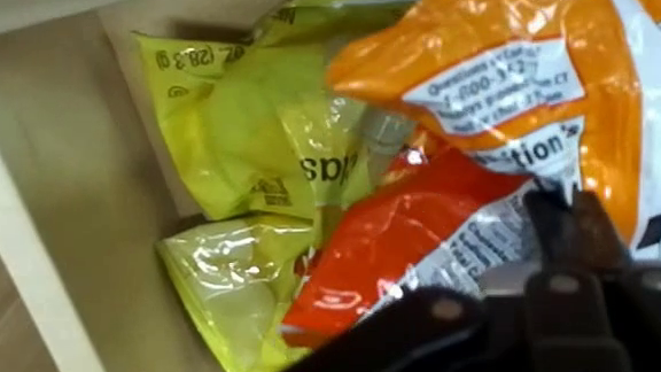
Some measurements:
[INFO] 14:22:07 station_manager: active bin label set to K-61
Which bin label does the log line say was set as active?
K-61

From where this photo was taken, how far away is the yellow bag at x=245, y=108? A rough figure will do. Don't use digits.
Two hundred sixty-six millimetres

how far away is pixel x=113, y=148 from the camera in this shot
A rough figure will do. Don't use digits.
Two hundred eighty-nine millimetres

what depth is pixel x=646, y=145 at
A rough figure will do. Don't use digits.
One hundred fifty-nine millimetres

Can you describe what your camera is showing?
Several shiny snack-style bags in yellow-green, red and orange lie in a pale, light-coloured drawer or box, with my dark gripper at the lower right.

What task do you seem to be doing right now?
I seem to be picking up or placing a snack-style bag in a drawer or box.

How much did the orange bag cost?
I can't tell its price from the photo.

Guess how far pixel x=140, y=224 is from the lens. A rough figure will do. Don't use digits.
Two hundred ninety-seven millimetres

